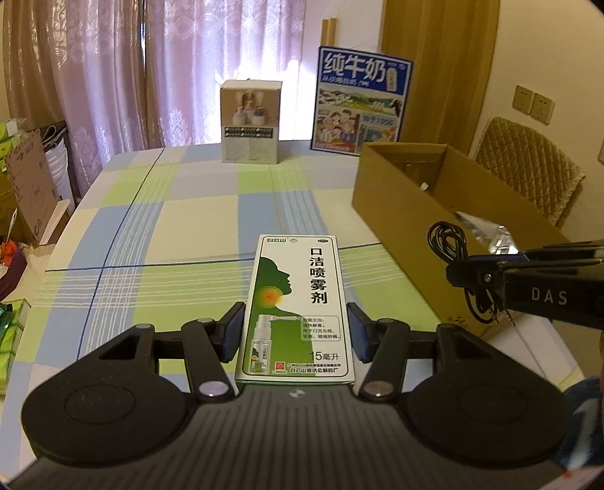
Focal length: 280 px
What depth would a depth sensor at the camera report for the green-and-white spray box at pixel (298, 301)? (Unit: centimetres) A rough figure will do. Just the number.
14
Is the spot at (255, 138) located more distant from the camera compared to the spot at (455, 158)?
Yes.
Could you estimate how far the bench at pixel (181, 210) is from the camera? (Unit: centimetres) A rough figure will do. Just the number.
47
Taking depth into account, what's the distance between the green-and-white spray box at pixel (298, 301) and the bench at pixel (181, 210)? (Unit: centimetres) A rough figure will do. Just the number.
40
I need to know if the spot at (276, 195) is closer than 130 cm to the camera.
Yes.
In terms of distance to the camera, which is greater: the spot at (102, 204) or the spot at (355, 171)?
spot at (355, 171)
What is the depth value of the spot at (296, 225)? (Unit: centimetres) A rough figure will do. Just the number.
46
